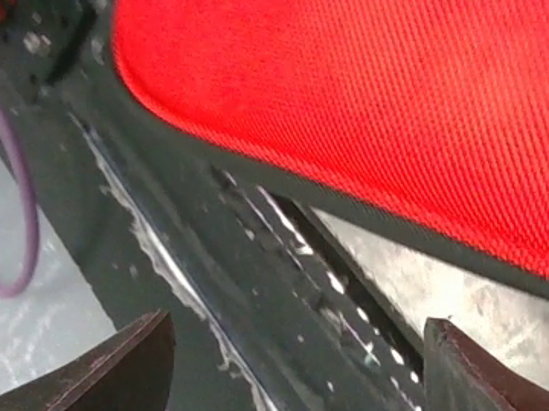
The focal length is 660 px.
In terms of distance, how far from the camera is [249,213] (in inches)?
12.05

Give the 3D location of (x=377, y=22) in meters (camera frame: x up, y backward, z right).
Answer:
(0.044, -0.161, 0.025)

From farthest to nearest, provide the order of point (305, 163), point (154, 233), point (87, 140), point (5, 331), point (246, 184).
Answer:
1. point (5, 331)
2. point (87, 140)
3. point (154, 233)
4. point (246, 184)
5. point (305, 163)

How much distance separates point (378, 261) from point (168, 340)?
5.27 inches

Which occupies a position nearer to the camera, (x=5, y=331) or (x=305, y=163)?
(x=305, y=163)

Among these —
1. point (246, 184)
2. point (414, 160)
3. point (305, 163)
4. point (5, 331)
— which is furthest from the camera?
point (5, 331)

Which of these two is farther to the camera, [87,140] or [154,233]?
[87,140]

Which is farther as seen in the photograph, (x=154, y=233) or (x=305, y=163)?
(x=154, y=233)

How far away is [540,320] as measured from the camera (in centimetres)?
22.5

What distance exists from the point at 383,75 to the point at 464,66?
0.02 metres

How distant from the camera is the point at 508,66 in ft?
0.46

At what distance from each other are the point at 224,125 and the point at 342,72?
4.0 centimetres

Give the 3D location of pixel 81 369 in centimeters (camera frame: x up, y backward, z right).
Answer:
(-2.6, -10.7, -3.1)

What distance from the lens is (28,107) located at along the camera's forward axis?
0.41 metres

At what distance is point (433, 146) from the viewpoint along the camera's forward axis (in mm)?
148

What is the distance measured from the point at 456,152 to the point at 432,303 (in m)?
0.12

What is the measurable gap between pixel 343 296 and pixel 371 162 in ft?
0.41

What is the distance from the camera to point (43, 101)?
399 mm

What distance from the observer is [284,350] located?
11.41 inches

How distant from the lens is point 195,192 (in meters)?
0.33

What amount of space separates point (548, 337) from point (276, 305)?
0.12 m

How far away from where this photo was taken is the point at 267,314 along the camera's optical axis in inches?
11.67

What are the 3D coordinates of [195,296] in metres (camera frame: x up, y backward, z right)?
(-0.044, -0.319, -0.037)
